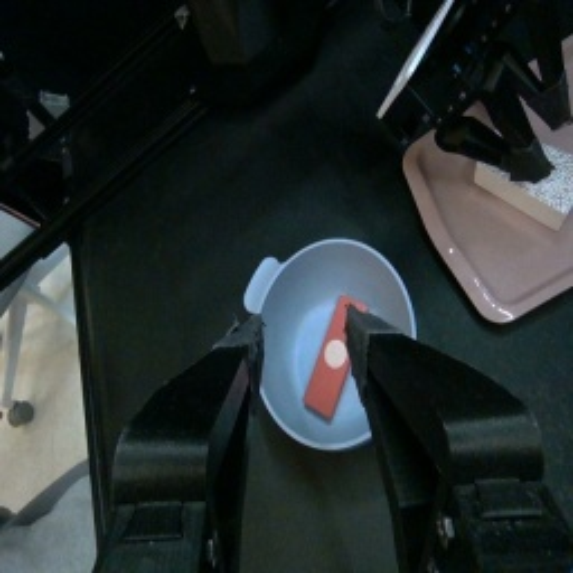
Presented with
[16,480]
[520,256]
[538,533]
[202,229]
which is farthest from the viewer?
[16,480]

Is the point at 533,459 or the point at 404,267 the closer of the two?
the point at 533,459

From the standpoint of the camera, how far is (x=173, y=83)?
51.0 centimetres

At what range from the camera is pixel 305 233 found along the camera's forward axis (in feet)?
1.175

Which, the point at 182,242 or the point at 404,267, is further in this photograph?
the point at 182,242

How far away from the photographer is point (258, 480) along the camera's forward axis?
29.2 centimetres

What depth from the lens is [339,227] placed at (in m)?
0.348

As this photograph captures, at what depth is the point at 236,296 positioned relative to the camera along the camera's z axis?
36.1 centimetres

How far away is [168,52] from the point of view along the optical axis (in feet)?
1.777

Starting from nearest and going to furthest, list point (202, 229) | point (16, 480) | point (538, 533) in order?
point (538, 533) → point (202, 229) → point (16, 480)

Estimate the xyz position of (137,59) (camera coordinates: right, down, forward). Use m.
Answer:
(-0.228, -0.255, 0.526)

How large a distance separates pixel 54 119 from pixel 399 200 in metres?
0.513

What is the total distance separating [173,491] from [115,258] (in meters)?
0.420

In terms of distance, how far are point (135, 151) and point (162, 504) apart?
1.550 feet

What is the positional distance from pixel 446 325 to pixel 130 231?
374mm

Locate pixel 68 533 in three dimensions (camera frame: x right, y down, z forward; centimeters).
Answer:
(-31.1, 26.4, 49.1)

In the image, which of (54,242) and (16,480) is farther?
(16,480)

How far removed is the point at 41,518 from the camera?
0.540 metres

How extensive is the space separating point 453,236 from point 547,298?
7.7cm

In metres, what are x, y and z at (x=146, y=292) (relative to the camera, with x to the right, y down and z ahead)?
(-0.163, 0.006, 0.402)

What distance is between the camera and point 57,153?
1.789 feet

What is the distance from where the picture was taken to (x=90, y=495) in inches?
14.31

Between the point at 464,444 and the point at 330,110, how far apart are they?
0.378 metres
